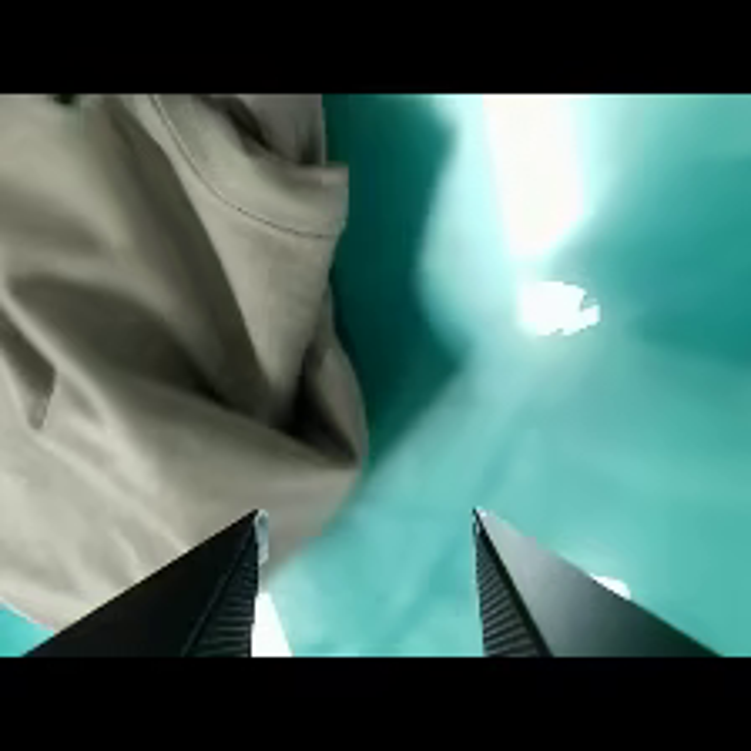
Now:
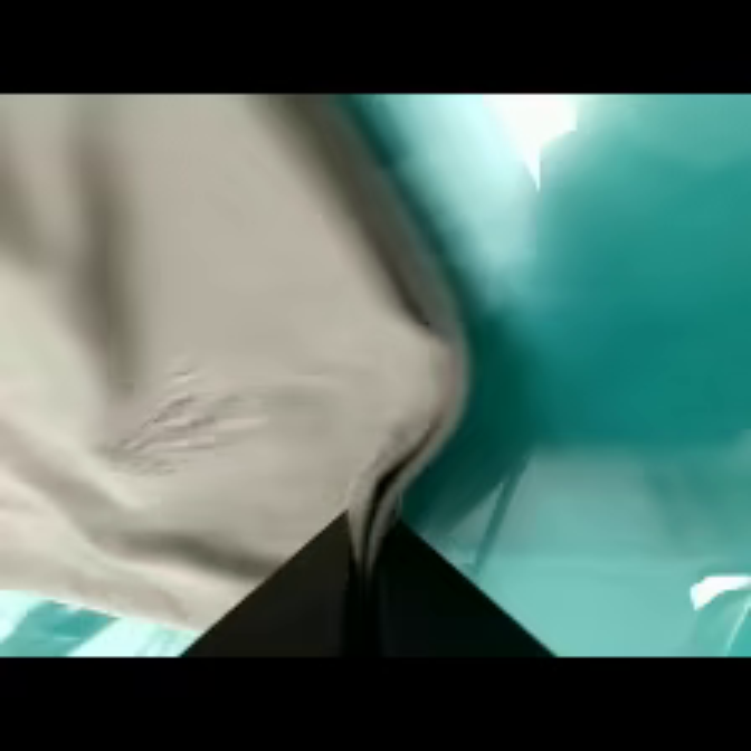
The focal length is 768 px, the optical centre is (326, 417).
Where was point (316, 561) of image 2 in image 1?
on the gripper
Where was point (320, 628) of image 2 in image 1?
on the gripper
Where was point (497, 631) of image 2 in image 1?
on the gripper
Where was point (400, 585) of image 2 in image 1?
on the gripper
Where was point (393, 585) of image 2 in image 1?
on the gripper
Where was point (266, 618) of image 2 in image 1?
on the gripper
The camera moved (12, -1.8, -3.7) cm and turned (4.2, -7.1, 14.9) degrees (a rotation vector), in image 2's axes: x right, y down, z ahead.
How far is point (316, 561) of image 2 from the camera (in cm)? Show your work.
In image 1: it moves with the camera, so can't triangulate
Depth by eye ≈ 13.6 cm
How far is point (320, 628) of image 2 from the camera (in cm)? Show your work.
In image 1: it moves with the camera, so can't triangulate
Depth by eye ≈ 11.3 cm
